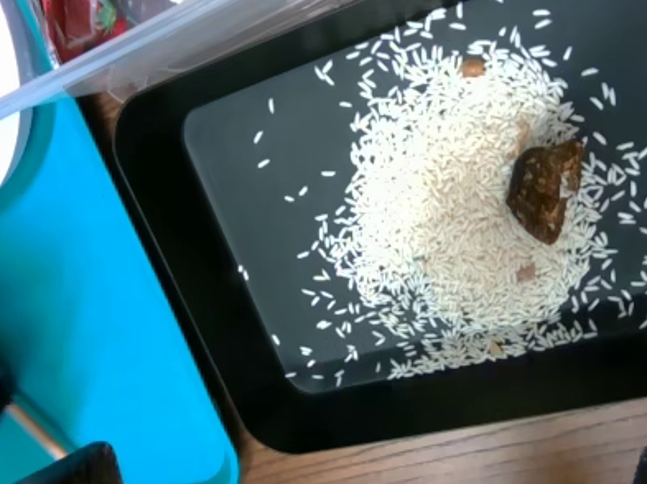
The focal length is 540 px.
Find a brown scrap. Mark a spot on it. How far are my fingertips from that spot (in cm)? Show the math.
Where the fingertips would meet: pixel (372, 473), depth ≈ 9.5 cm
Brown scrap: pixel (547, 186), depth ≈ 21.8 cm
Forward = object depth - fingertip depth = 21.8 - 9.5 = 12.3 cm
Right of the fingertips ≈ 7.1 cm
Down from the fingertips ≈ -7.2 cm
Distance = sqrt(forward^2 + right^2 + down^2) = sqrt(12.3^2 + 7.1^2 + (-7.2)^2) = 15.9 cm
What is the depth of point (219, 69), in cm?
23.9
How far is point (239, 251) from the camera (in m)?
0.28
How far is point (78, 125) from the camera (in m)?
0.26
